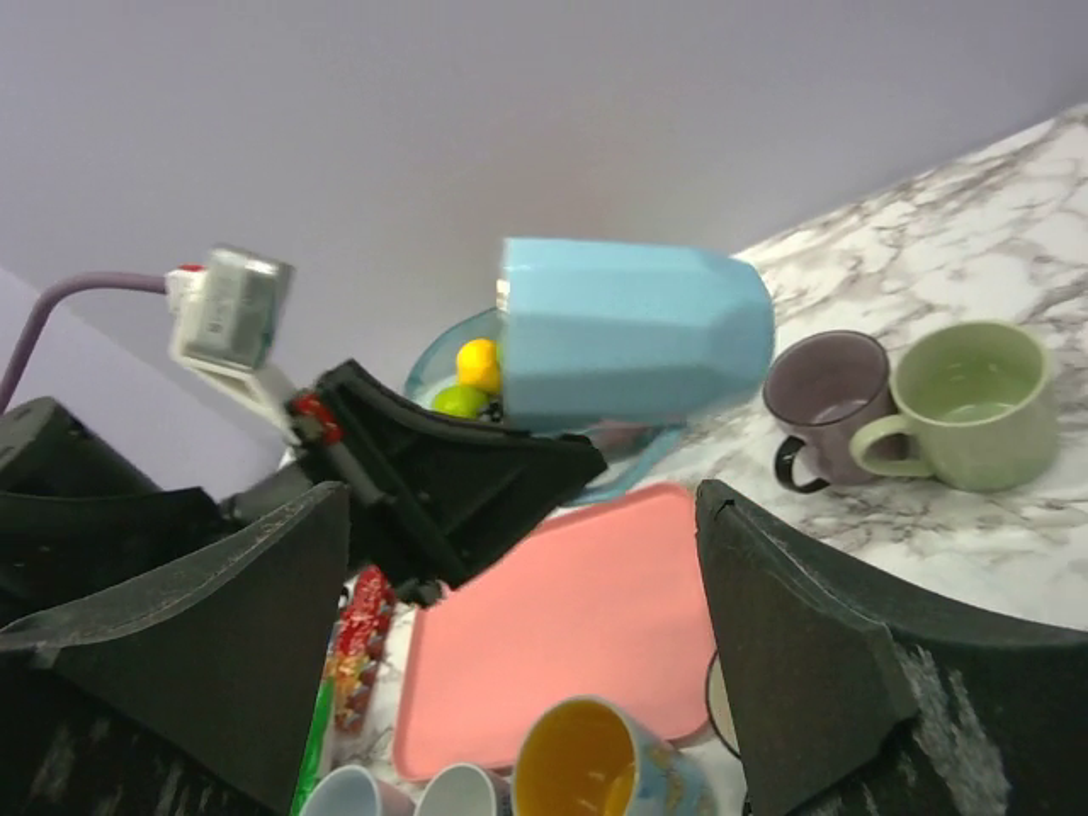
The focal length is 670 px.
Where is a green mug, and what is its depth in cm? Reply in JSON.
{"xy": [973, 390], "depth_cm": 46.4}
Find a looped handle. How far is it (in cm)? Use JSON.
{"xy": [787, 451], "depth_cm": 47.1}
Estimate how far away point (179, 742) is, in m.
0.079
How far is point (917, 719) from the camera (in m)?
0.059
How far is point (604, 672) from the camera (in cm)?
53.1
